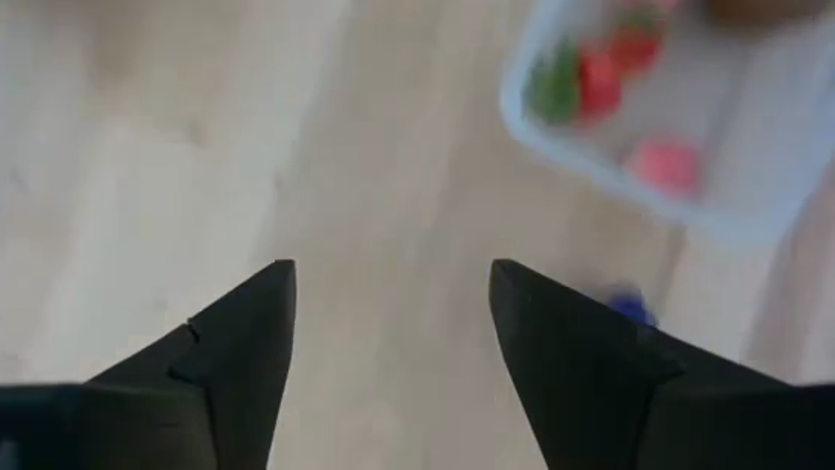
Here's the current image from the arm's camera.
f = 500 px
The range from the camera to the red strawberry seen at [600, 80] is 22 centimeters.
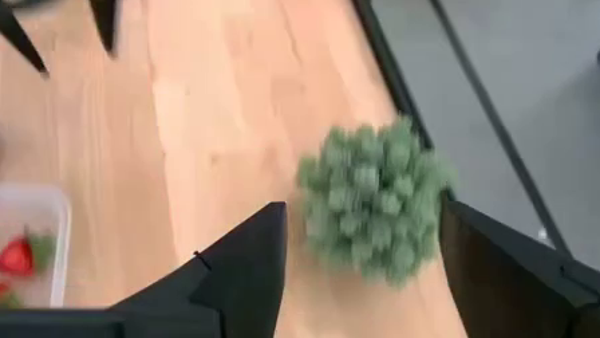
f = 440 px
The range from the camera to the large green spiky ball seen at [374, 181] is 35 centimeters.
